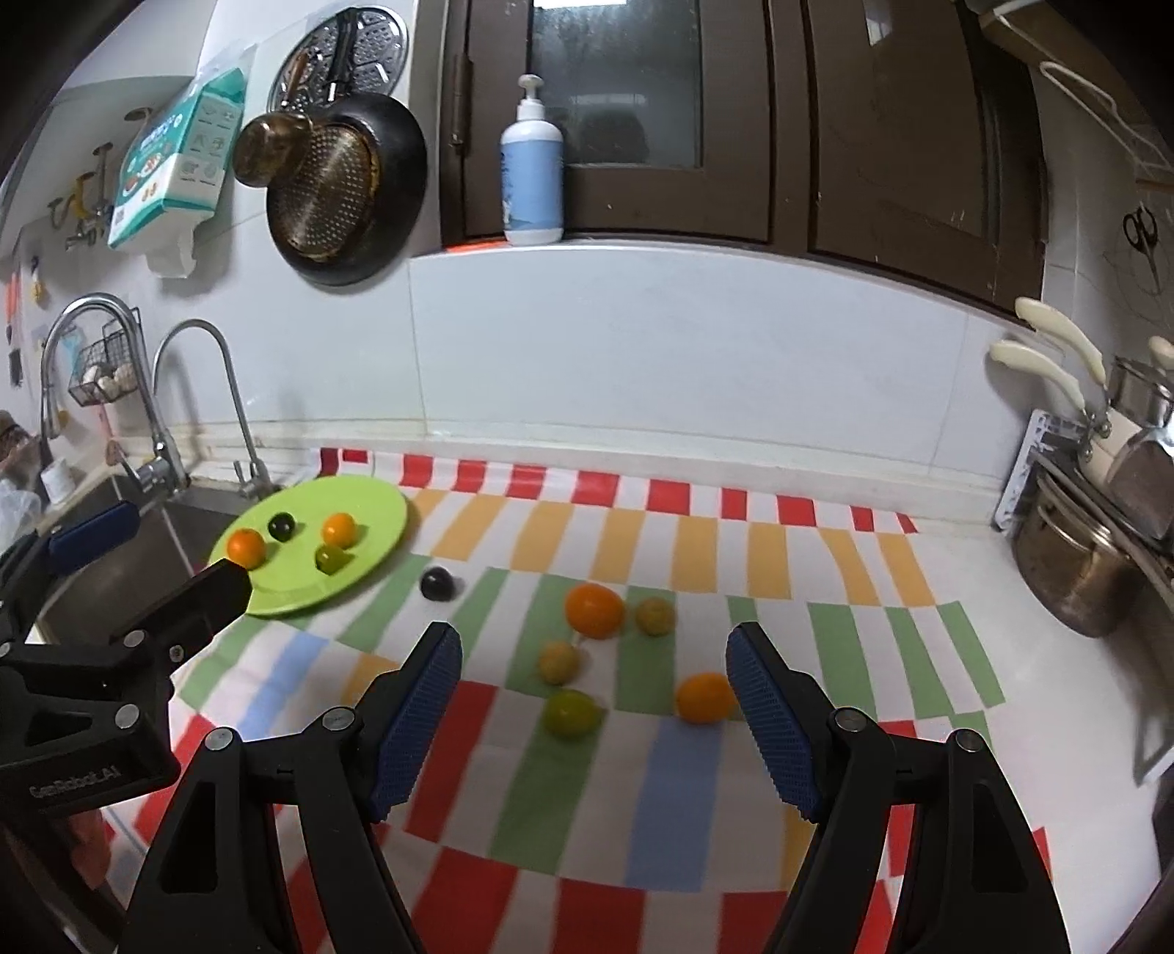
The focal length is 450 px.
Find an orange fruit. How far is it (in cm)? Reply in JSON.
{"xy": [593, 610], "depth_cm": 29.0}
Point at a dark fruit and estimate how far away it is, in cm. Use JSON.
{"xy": [283, 525], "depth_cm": 37.5}
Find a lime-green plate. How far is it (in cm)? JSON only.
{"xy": [287, 584], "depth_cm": 33.0}
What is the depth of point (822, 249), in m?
0.38
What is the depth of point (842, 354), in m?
0.38
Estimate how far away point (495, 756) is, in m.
0.23
